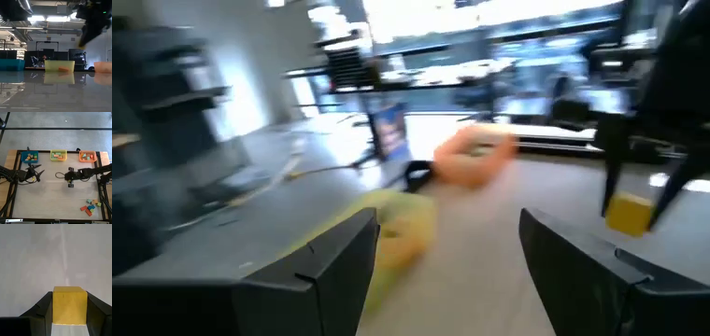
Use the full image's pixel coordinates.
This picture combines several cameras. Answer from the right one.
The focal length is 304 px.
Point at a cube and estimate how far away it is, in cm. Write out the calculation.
Pixel: (628, 212)
Endpoints: (623, 232), (634, 195)
Apparent size = sqrt((634 - 623)^2 + (232 - 195)^2) = 39 px
True size: about 3.5 cm
Depth = focal length * true size / apparent size = 304 * 3.5 / 39 = 27.3 cm
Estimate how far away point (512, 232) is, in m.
0.456
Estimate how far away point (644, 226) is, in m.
0.261
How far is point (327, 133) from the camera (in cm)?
428.6
